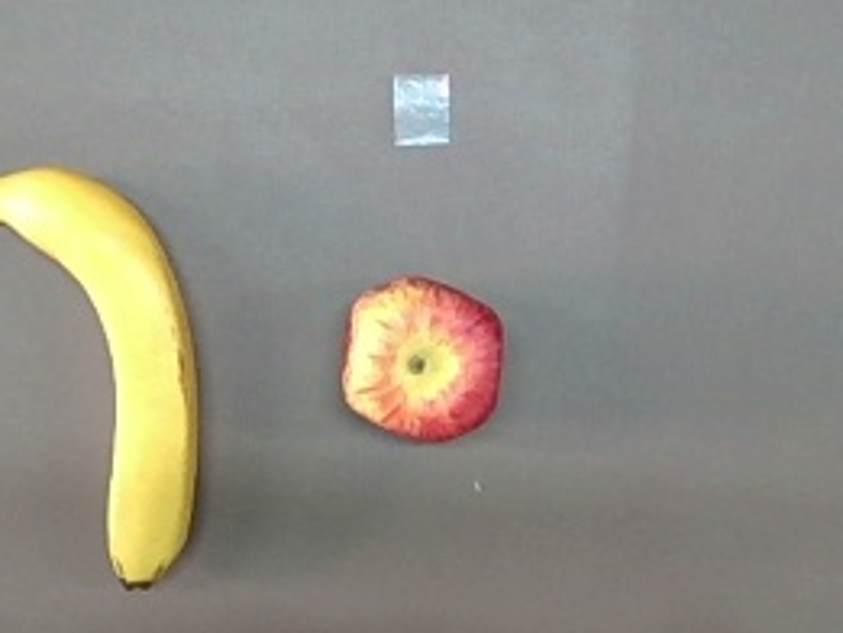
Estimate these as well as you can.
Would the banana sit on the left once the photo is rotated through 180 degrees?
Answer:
no
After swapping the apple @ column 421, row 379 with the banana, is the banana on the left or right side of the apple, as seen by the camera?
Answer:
right
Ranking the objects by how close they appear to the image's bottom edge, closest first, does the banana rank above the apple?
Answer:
no
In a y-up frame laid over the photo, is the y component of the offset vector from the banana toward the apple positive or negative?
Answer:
negative
